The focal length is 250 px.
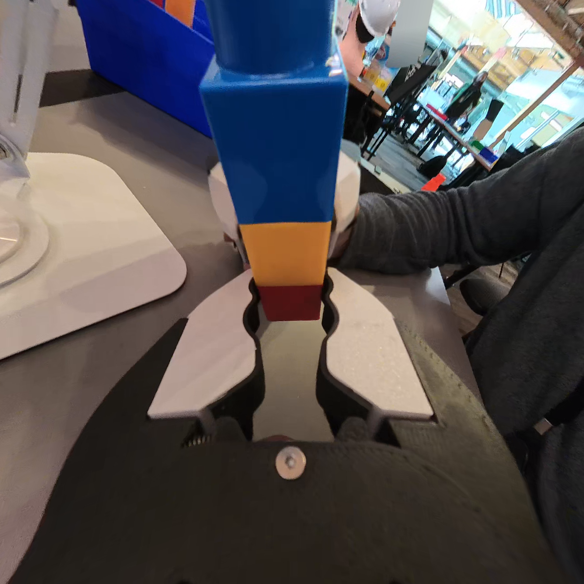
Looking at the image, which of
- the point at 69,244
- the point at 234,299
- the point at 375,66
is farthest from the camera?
the point at 375,66

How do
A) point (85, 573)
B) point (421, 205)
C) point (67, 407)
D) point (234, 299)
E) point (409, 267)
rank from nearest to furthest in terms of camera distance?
point (85, 573), point (234, 299), point (67, 407), point (421, 205), point (409, 267)

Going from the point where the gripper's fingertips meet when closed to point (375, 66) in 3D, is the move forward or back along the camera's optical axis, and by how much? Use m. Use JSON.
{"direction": "forward", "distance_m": 1.293}

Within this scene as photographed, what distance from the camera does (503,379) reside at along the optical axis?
11.07 inches

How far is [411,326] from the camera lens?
32.2 centimetres

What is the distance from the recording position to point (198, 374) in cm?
7.1

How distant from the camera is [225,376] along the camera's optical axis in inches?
2.78

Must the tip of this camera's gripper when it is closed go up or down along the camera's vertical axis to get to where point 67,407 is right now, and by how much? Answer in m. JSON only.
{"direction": "down", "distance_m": 0.072}

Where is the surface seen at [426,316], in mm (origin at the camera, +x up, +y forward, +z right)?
(-35, 353, 194)

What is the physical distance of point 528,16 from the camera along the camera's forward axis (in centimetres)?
438.7

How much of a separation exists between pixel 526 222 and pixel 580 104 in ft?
23.690

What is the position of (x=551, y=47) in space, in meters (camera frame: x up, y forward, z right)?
(4.520, 4.526, 4.790)

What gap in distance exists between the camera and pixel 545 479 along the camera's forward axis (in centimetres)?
22.9

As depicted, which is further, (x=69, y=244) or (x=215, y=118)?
(x=69, y=244)

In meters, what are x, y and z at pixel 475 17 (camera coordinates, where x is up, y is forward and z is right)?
(5.066, 4.522, 3.393)

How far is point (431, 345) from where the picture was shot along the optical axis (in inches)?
12.51

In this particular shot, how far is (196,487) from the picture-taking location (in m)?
0.045

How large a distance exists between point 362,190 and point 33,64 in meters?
0.460

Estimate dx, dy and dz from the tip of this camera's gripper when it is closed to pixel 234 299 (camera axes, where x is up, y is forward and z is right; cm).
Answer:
(-1.4, -4.1, -2.4)

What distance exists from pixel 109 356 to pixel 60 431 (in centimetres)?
4.2

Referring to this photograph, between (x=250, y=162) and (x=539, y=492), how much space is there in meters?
0.374

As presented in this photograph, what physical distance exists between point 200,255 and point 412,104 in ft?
20.457

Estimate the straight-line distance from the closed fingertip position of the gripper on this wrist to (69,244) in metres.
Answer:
0.165

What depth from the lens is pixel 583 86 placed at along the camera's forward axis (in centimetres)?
447.5

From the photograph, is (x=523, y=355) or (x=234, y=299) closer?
(x=234, y=299)

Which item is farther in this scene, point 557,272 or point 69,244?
point 557,272

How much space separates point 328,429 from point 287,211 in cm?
17.7
